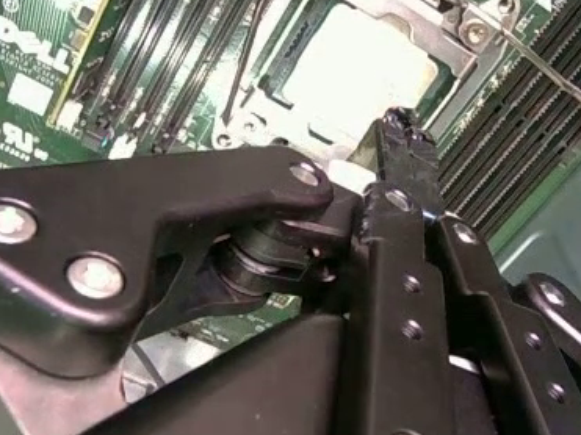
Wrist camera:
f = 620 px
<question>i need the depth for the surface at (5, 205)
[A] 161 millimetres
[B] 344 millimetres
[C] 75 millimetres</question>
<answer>[C] 75 millimetres</answer>
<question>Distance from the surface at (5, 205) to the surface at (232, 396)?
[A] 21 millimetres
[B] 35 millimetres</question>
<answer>[B] 35 millimetres</answer>
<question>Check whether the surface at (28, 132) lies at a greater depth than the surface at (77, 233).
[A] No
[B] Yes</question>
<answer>[B] Yes</answer>
